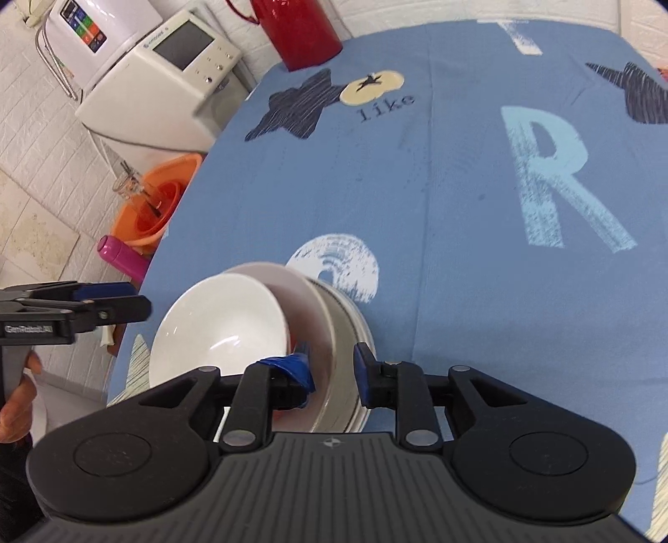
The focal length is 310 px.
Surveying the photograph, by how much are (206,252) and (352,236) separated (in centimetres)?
20.6

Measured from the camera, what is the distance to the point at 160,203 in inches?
29.63

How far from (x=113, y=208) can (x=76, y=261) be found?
0.222 m

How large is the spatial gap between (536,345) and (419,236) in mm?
141

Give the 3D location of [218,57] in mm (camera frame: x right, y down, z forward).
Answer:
(-278, -517, 585)

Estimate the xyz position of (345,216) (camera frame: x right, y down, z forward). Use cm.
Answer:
(1.2, -5.7, 32.1)

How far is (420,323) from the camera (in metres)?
0.238

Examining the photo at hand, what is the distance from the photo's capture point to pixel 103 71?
0.487 metres

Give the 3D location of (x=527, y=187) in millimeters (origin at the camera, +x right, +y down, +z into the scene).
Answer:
(186, -80, 249)

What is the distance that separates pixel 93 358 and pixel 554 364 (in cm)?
113.0

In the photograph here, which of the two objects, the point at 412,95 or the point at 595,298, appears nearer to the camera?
the point at 595,298

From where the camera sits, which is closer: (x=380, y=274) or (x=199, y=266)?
(x=380, y=274)

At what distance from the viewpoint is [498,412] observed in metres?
0.060

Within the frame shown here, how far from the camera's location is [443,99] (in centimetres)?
35.1

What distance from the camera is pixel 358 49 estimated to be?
53.1cm

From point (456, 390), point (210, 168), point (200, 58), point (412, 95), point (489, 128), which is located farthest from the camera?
point (200, 58)

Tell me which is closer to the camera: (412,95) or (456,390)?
(456,390)

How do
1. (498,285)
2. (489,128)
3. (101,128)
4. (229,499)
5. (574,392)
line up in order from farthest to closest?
(101,128)
(489,128)
(498,285)
(574,392)
(229,499)

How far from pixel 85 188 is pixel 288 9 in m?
0.808

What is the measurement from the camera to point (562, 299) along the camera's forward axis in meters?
0.196

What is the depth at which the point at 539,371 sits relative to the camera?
0.182 metres

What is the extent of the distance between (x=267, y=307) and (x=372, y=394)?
85 millimetres

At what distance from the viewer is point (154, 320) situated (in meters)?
0.376
